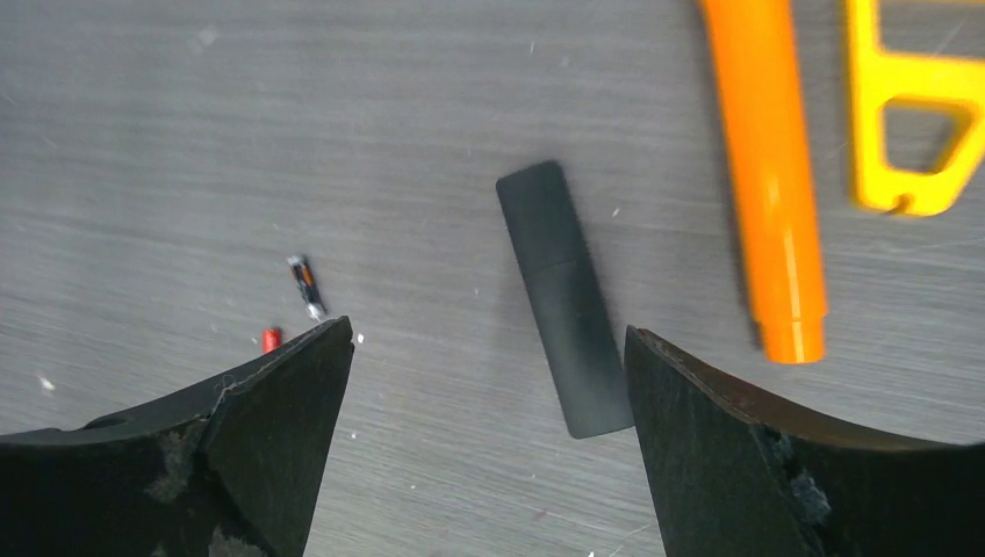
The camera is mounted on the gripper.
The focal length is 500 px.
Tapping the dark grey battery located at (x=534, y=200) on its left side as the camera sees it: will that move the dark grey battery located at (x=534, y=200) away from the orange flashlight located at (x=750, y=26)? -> No
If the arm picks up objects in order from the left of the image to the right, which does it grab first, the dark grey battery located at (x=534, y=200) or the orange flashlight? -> The dark grey battery
